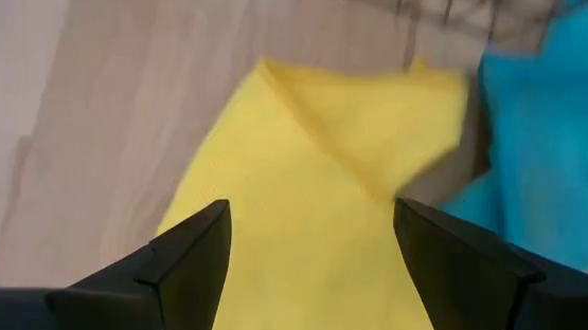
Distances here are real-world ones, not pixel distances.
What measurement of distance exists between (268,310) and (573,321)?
0.146 meters

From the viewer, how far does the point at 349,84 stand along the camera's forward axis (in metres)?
0.192

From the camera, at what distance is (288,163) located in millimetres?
181

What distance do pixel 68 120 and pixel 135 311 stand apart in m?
0.163

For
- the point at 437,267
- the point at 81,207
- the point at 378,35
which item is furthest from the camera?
the point at 378,35

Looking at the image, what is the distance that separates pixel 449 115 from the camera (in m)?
0.192

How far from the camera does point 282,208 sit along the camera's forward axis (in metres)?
0.180

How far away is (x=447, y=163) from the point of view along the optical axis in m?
0.198

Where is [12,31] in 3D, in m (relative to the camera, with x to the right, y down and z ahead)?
(-0.154, -0.073, 0.177)

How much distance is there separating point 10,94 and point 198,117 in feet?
0.329

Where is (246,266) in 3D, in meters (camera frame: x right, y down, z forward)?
(-0.025, 0.052, 0.178)

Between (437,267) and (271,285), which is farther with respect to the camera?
(271,285)

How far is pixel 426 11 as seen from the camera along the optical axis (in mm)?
209

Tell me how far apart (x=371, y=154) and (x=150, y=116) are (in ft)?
0.398

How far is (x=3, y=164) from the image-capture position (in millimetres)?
170

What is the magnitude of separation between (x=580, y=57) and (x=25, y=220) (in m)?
0.308

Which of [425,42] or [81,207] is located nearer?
[81,207]

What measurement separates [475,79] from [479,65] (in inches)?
0.41

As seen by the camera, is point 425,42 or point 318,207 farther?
point 425,42

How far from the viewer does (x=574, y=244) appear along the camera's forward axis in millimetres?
168

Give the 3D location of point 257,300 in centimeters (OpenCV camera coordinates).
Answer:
(-1.9, 7.0, 17.7)

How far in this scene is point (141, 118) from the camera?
182mm

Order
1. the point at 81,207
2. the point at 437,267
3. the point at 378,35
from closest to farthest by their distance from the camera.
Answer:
the point at 437,267, the point at 81,207, the point at 378,35
